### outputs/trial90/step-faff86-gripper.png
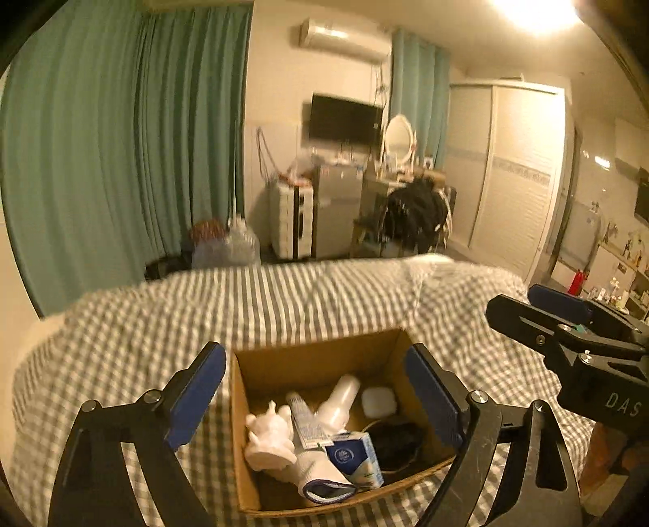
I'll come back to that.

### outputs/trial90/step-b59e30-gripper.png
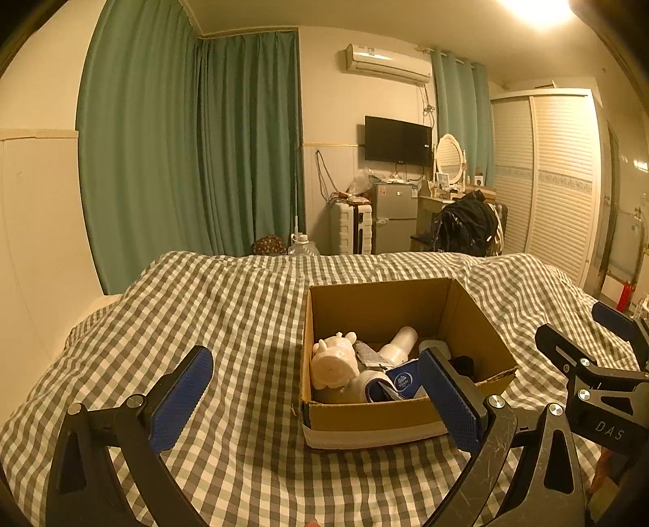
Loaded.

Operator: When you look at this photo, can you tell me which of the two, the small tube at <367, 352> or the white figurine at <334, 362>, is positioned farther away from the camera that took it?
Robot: Of the two, the small tube at <367, 352> and the white figurine at <334, 362>, the farther is the small tube.
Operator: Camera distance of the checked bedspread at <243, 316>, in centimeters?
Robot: The depth at the checked bedspread at <243, 316> is 37.7 cm.
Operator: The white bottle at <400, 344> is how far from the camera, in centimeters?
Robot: Along the camera's viewing axis, the white bottle at <400, 344> is 31.5 cm out.
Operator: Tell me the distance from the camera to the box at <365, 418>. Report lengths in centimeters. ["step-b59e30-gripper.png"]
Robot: The camera sees the box at <365, 418> at a depth of 17.7 cm.
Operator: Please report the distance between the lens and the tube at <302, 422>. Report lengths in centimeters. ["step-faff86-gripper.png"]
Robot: The camera is separated from the tube at <302, 422> by 24.9 cm.
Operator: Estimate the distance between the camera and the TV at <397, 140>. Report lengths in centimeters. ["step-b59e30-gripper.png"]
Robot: From the lens, the TV at <397, 140> is about 199.1 cm away.
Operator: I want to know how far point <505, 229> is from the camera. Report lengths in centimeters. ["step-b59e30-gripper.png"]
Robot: Judging by eye, point <505, 229> is 205.5 cm from the camera.
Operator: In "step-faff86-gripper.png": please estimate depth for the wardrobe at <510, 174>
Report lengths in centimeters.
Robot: The estimated depth of the wardrobe at <510, 174> from the camera is 166.2 cm.
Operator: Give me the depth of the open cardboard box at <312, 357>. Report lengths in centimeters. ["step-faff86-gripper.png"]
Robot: The depth of the open cardboard box at <312, 357> is 29.3 cm.
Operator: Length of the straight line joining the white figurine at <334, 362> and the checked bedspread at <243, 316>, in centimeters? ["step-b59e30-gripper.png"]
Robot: In the real scene, the white figurine at <334, 362> and the checked bedspread at <243, 316> are separated by 19.7 cm, point to point.
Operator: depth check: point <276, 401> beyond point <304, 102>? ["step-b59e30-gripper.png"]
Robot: nope
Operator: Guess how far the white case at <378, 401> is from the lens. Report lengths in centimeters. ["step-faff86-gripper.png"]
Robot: The distance between the lens and the white case at <378, 401> is 30.6 cm.
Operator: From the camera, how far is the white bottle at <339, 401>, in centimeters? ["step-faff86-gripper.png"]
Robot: The white bottle at <339, 401> has a depth from the camera of 28.9 cm.
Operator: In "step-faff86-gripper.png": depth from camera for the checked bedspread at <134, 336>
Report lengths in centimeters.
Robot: In camera coordinates, the checked bedspread at <134, 336> has a depth of 28.2 cm.
